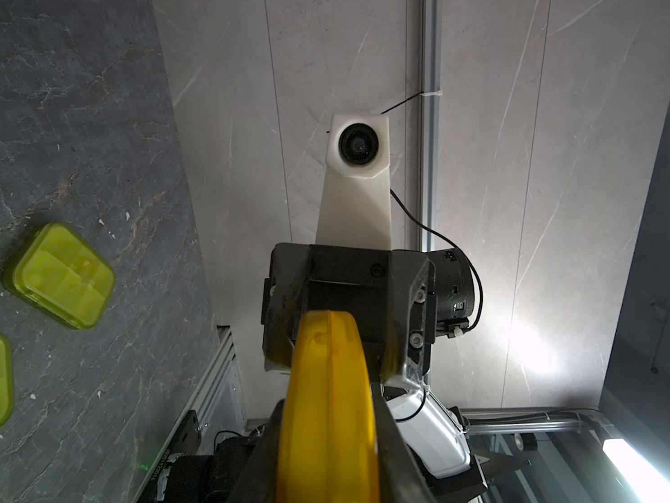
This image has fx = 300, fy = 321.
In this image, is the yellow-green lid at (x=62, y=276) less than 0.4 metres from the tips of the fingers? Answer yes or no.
yes
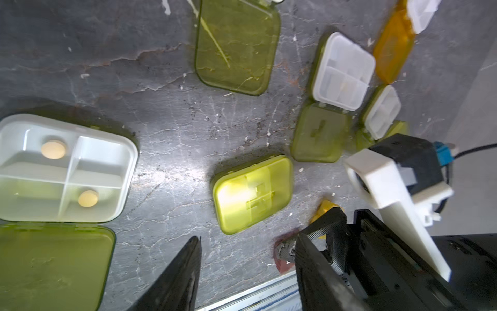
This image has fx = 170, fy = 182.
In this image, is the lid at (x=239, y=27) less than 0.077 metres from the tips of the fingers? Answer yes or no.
no
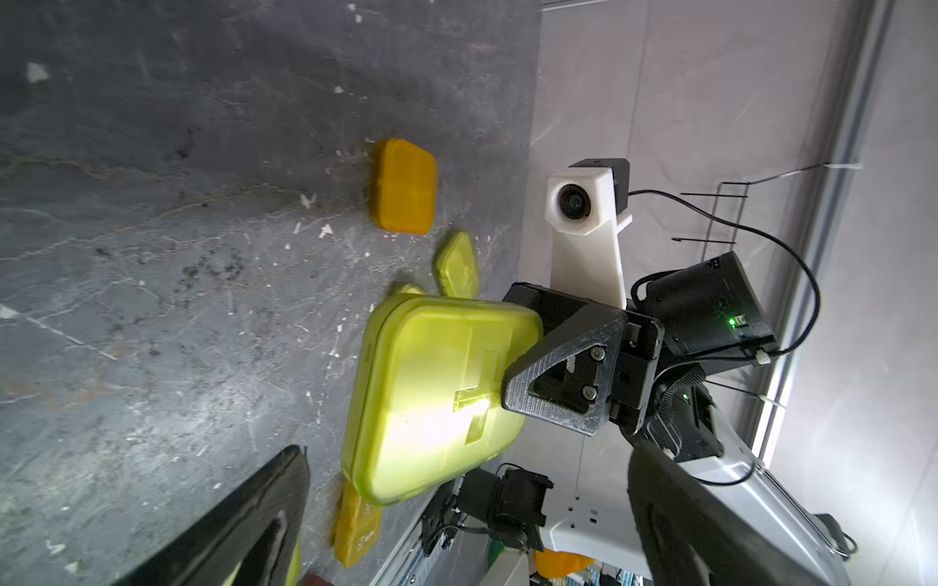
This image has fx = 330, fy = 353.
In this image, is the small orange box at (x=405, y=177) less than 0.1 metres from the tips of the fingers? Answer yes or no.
no
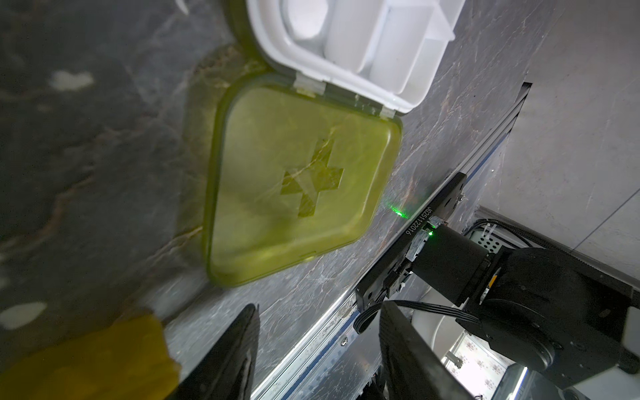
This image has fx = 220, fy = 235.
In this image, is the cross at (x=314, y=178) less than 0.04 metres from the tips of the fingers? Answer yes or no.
no
